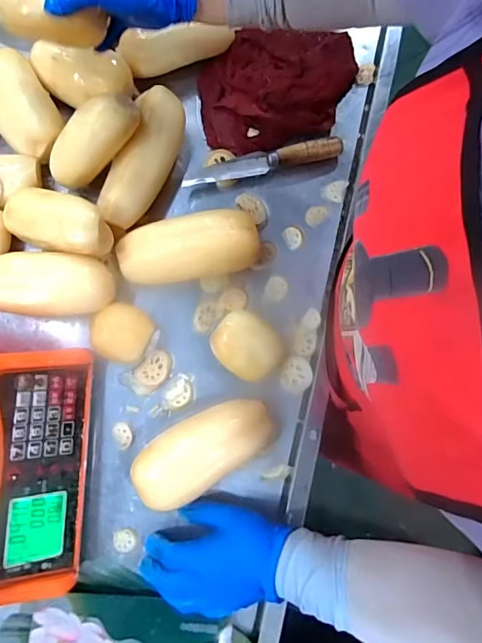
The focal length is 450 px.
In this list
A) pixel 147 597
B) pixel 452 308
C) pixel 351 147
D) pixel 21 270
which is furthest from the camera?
pixel 351 147

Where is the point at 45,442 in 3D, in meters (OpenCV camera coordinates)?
(-0.201, 0.117, 0.472)

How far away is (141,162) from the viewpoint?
491mm

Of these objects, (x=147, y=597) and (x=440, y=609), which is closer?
(x=440, y=609)

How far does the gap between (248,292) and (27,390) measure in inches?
10.27

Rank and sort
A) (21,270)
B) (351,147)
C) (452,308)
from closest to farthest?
(452,308) → (21,270) → (351,147)

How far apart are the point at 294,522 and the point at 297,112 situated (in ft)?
1.540

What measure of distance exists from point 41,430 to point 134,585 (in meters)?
0.191

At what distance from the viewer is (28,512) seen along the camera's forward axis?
0.466m

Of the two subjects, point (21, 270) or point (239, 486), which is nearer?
point (21, 270)

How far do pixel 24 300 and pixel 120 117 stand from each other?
218 mm

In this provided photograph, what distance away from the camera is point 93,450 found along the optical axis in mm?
527

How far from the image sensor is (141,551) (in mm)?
522

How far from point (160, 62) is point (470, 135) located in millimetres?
447

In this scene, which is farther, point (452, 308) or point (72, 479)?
point (72, 479)

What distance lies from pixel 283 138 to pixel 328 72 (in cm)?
10.9

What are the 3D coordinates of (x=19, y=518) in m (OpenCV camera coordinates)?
(-0.217, 0.185, 0.461)

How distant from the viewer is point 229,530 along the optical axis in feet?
1.585

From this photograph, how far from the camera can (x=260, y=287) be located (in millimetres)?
542

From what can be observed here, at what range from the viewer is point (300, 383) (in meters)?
0.526

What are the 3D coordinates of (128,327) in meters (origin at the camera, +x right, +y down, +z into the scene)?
(-0.123, 0.001, 0.490)

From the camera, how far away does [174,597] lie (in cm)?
48.0

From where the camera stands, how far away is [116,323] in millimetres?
489
